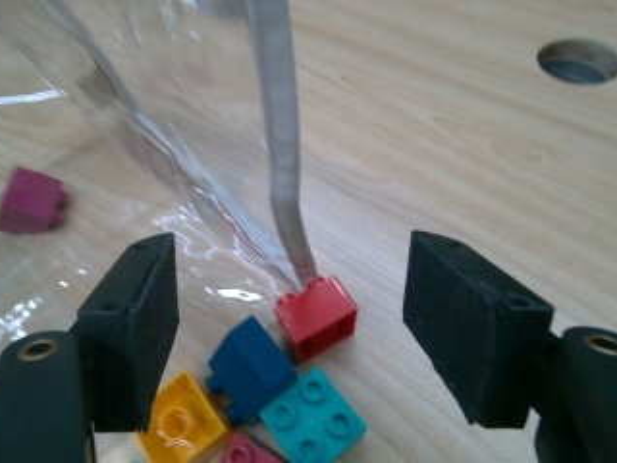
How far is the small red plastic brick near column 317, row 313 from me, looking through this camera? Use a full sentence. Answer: The distance between the lens and the small red plastic brick near column 317, row 313 is 18 cm.
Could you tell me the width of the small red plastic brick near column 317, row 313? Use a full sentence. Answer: The small red plastic brick near column 317, row 313 is approximately 3 cm in width.
